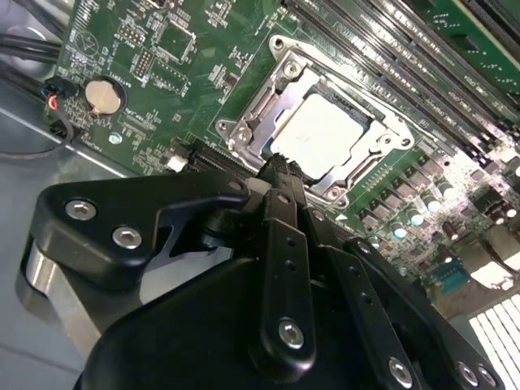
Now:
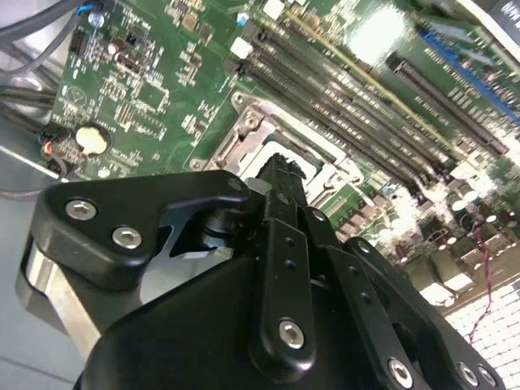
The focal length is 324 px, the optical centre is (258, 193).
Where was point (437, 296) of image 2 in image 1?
[493, 277]
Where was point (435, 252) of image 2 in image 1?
[489, 228]
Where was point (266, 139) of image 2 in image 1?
[307, 92]
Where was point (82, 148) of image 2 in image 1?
[92, 106]
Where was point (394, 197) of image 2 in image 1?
[446, 163]
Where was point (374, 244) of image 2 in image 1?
[419, 222]
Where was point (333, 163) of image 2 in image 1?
[382, 122]
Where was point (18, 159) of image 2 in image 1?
[17, 121]
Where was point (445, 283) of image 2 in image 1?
[505, 262]
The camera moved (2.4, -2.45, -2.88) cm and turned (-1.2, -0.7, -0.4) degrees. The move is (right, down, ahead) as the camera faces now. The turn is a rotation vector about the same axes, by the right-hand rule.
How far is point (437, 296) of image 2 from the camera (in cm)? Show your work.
Match in image 1: (493, 277)
Lens distortion: small
Without the rotation = (493, 277) rotated by (1.2, 0.7, 0.4) degrees = (497, 272)
Parallax in x = 497 - 437 = 60 px
Pixels from centre = 497 - 258 = 239 px
Depth = (focal length × move right - pixels from centre × move ahead) / parallax = (324 × 2.4 - 239 × (-2.88)) / 60 = (777.6 - (-688.32)) / 60 = 1465.92 / 60 = 24.4 cm
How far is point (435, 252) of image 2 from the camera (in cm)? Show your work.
Match in image 1: (489, 228)
Lens distortion: small
Without the rotation = (489, 228) rotated by (1.2, 0.7, 0.4) degrees = (494, 223)
Parallax in x = 494 - 435 = 59 px
Pixels from centre = 494 - 258 = 236 px
Depth = (focal length × move right - pixels from centre × move ahead) / parallax = (324 × 2.4 - 236 × (-2.88)) / 59 = (777.6 - (-679.68)) / 59 = 1457.28 / 59 = 24.7 cm
